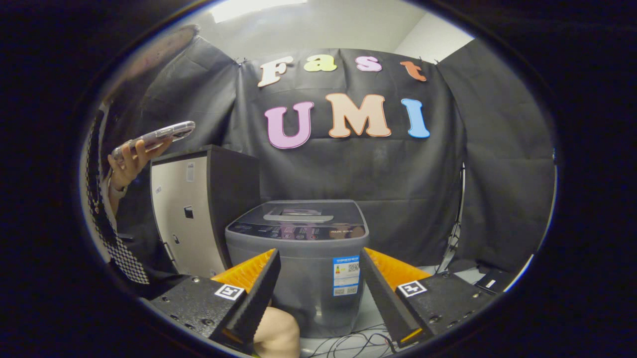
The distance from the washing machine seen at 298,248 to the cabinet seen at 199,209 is 309 millimeters.
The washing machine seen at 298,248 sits 306 millimeters from the camera.
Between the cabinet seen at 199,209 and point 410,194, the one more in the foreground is the cabinet seen at 199,209.
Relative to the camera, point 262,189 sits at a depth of 925 millimeters.
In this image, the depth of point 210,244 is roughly 361 millimeters.
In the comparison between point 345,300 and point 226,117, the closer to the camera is point 345,300.
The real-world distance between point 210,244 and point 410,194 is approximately 935 millimeters.
